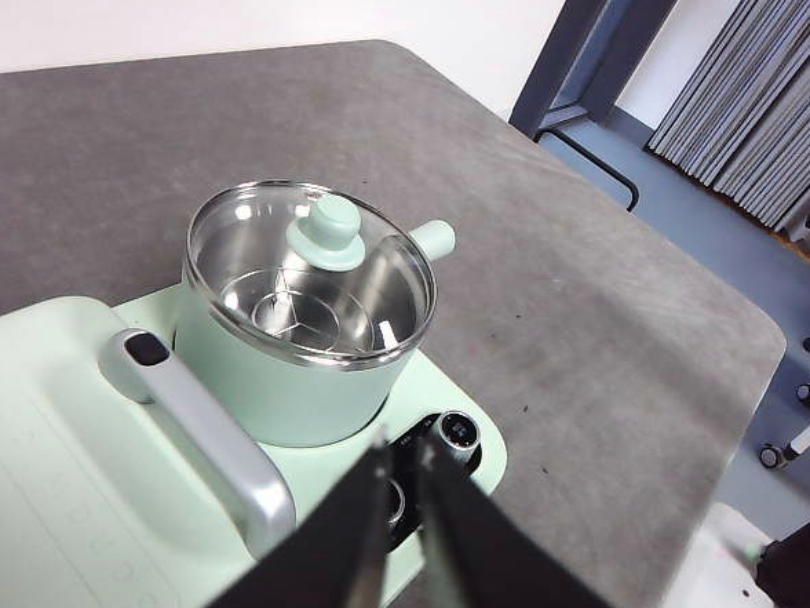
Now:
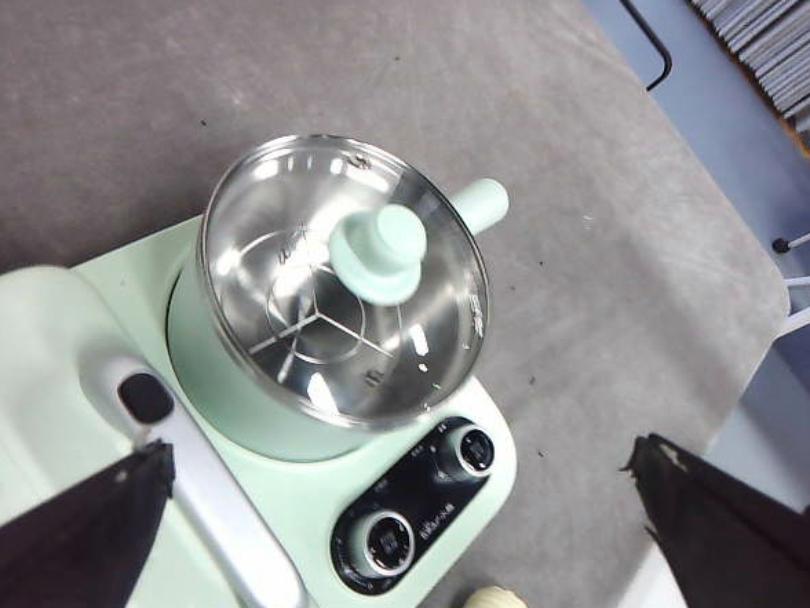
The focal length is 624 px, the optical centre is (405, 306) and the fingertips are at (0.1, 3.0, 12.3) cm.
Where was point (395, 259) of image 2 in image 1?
[338, 226]
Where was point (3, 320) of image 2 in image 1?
[39, 327]
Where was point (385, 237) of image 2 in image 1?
[325, 213]
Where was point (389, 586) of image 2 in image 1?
[391, 544]
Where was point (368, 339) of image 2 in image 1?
[342, 339]
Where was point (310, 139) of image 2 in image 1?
[265, 185]
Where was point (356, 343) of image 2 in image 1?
[333, 343]
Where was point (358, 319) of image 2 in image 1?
[331, 323]
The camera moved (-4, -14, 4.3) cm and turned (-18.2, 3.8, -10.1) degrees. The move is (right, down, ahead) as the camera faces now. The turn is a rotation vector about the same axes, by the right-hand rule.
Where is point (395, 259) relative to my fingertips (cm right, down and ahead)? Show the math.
Match in image 1: (338, 226)
Lens distortion: small
With the camera's turn undone = (338, 226) rotated by (18.2, -3.8, 10.1) degrees = (322, -9)
Parallax in y = -9 − 259 = -268 px
Pixels from centre = -9 − 306 = -315 px
Depth = (focal length × move down − pixels from centre × move ahead) / parallax = (624 × (-14) − (-315) × 4.3) / (-268) = (-8736 − (-1354.5)) / (-268) = -7381.5 / (-268) = 27.5 cm
Right of the camera = (x − centre x) × depth / focal length = (395 − 405) × 27.5 / 624 = -0.4 cm
Down from the camera = (y − centre y) × depth / focal length = (259 − 306) × 27.5 / 624 = -2.1 cm
From the fingertips = (right, down, depth) − fingertips = (-0.4, -2.1, 27.5) − (0.1, 3.0, 12.3) = (-0.5, -5.1, 15.2) cm
Between the fingers? no
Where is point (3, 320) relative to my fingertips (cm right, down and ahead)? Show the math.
Match in image 1: (39, 327)
Lens distortion: small
With the camera's turn undone = (39, 327) rotated by (18.2, -3.8, 10.1) degrees = (-23, 44)
Parallax in y = 44 − 320 = -276 px
Pixels from centre = 44 − 306 = -262 px
Depth = (focal length × move down − pixels from centre × move ahead) / parallax = (624 × (-14) − (-262) × 4.3) / (-276) = (-8736 − (-1126.6)) / (-276) = -7609.4 / (-276) = 27.6 cm
Right of the camera ≈ -17.6 cm
Down from the camera ≈ 0.6 cm
From the fingertips = (right, down, depth) − fingertips = (-17.6, 0.6, 27.6) − (0.1, 3.0, 12.3) = (-17.7, -2.4, 15.3) cm
Between the fingers? no
